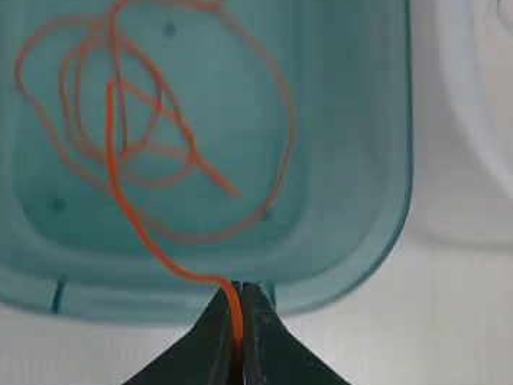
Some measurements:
Input: Could you estimate how far the blue-green tub seen at (395, 164) is from the fingertips of the gripper in cm? Roughly is fine.
Output: 18
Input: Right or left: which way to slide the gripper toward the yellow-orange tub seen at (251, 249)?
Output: Not in frame.
